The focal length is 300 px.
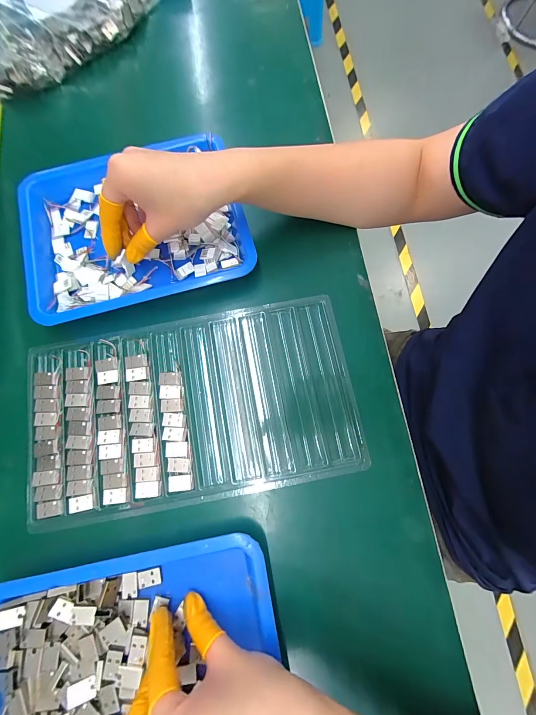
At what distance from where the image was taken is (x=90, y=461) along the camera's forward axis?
263mm

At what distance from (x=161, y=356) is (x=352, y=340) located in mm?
183

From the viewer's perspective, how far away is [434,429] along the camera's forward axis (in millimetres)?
351

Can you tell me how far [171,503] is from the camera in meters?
0.260

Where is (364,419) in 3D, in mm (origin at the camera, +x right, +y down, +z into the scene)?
(89, 57, 279)

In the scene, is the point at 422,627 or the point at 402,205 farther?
the point at 402,205

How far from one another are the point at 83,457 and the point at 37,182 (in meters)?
0.283

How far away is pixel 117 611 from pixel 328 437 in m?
0.214

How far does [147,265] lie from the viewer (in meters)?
0.308

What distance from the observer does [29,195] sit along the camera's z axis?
31.0 cm

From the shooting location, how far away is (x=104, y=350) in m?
0.286

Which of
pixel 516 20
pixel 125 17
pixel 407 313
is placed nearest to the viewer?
pixel 125 17

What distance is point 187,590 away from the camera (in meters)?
0.242

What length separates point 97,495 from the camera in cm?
25.6

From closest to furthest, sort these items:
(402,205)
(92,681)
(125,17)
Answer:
(92,681)
(402,205)
(125,17)

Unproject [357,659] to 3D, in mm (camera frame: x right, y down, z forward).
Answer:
(71, 238, 238)

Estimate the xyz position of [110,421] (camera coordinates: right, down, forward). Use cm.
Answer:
(-14.0, 5.7, 26.9)

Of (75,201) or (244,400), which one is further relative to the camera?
(75,201)

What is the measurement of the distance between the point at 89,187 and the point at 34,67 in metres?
0.174

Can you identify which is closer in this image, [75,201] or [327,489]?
[327,489]

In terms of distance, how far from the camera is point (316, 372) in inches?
11.39

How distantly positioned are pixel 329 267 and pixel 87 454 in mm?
288

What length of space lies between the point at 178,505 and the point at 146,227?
0.800 ft
